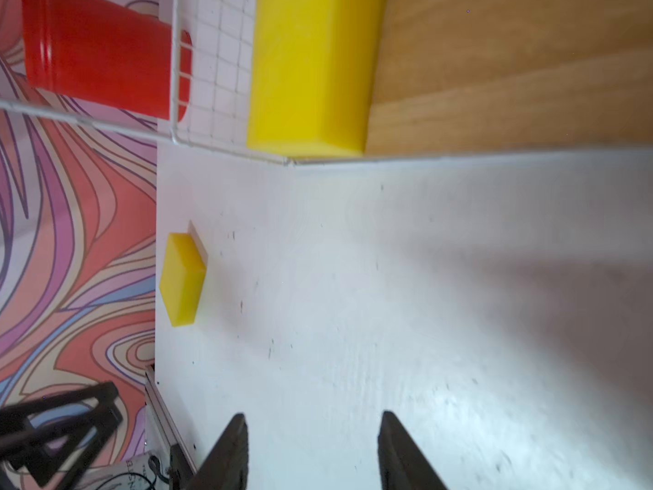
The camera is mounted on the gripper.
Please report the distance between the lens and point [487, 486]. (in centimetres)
Close to 12.4 centimetres.

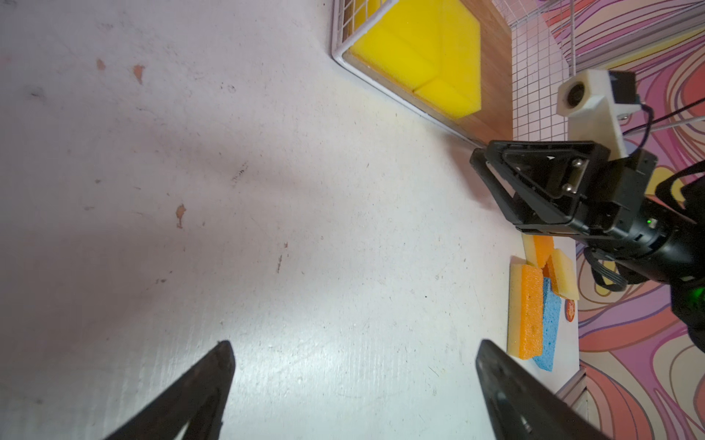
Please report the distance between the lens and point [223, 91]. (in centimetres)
Close to 13.6 centimetres.

